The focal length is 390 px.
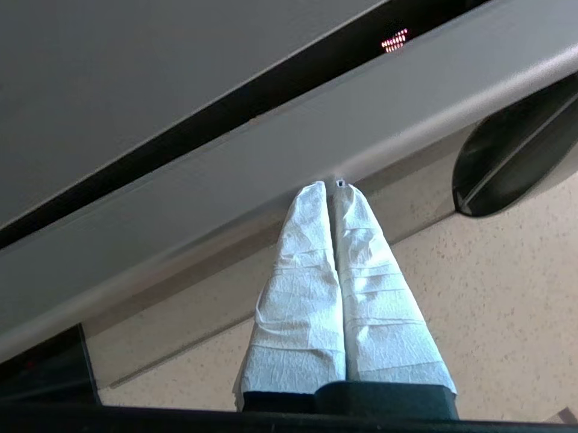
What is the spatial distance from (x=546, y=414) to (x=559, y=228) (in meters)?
0.17

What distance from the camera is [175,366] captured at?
386 millimetres

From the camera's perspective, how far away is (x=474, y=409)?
1.127 feet

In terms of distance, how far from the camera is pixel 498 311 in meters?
0.36

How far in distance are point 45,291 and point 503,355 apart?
1.227 feet

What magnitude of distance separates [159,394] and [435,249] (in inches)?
12.17

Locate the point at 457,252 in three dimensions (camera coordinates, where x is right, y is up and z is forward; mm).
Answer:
(166, -35, 380)

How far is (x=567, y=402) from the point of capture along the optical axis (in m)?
0.34

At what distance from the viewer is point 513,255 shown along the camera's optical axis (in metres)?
0.37

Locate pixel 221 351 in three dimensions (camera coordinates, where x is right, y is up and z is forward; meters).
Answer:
(-0.067, -0.134, 0.384)

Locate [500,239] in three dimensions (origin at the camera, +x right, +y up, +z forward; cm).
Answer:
(20.7, -2.2, 37.8)

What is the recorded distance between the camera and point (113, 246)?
0.380 ft

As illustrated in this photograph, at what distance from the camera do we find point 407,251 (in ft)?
1.27

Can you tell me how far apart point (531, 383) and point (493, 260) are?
0.11 m

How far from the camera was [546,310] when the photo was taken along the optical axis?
356mm

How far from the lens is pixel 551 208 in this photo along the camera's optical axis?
378 mm
